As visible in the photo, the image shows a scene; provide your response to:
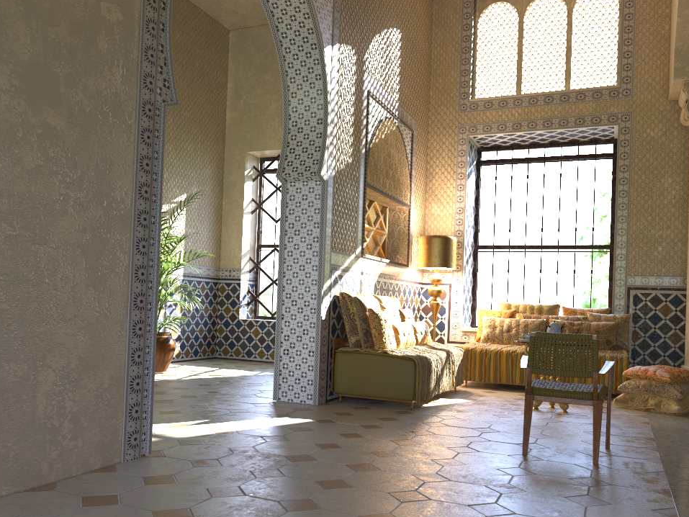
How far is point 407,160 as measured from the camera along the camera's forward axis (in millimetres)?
12309

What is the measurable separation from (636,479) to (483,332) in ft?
22.2

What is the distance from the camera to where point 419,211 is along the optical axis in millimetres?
13088

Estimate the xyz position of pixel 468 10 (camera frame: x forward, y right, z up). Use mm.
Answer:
(13510, 2551, 5099)

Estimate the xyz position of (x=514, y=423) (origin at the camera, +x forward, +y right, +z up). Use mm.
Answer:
(7884, 2124, -2064)

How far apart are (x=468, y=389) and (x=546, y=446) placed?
463 cm

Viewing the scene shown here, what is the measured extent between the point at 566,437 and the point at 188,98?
428 inches

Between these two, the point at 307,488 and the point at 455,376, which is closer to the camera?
the point at 307,488

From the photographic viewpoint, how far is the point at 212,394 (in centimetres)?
926

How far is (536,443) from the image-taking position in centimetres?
673

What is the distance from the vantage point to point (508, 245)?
13704mm

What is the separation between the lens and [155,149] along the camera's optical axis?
5661 mm

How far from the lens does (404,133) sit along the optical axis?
1215cm

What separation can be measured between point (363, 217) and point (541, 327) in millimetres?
4116

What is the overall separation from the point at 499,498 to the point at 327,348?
4.58 metres

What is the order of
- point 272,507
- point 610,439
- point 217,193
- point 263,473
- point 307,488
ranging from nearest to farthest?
point 272,507 → point 307,488 → point 263,473 → point 610,439 → point 217,193

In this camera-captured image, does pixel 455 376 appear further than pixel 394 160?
No

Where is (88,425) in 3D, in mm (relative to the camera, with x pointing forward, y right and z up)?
(4887, -2003, -1307)

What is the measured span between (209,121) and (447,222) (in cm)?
609

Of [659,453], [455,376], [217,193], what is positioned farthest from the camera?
[217,193]

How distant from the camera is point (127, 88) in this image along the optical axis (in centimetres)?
534

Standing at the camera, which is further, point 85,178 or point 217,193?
point 217,193

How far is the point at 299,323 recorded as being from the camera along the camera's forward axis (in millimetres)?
8854
